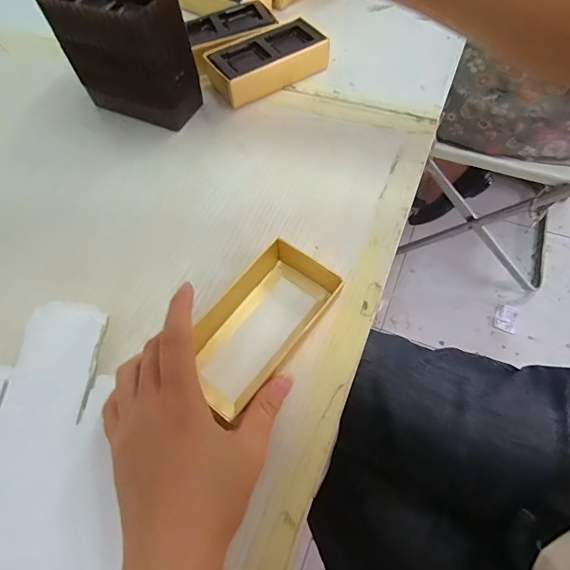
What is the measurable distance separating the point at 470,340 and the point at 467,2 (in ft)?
3.04

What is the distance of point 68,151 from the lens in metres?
0.39

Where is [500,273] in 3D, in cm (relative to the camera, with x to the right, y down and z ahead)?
(56.8, -3.2, 108.8)

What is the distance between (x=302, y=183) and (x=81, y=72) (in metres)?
0.24

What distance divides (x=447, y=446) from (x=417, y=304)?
733mm

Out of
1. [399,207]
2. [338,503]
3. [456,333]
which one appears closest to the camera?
[399,207]

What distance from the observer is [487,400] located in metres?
0.39

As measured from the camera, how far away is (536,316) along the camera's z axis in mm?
1032

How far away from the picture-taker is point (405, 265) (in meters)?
1.12

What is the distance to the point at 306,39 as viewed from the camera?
16.00 inches

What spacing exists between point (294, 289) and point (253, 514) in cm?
14.6

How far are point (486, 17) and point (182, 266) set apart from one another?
0.25m

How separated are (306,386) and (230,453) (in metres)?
0.07

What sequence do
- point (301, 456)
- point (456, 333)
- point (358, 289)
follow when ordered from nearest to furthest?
point (301, 456) < point (358, 289) < point (456, 333)

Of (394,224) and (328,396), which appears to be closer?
(328,396)

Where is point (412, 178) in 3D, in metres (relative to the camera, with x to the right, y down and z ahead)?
(0.109, -0.092, 0.349)

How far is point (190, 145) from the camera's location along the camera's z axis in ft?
1.29

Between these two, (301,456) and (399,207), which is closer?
(301,456)

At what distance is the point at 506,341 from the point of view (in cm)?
101.2

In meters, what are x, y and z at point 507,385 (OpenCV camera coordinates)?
(0.220, 0.099, 0.412)

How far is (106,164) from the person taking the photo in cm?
39.2

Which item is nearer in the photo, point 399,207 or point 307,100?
point 399,207

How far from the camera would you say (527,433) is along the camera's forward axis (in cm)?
37.7
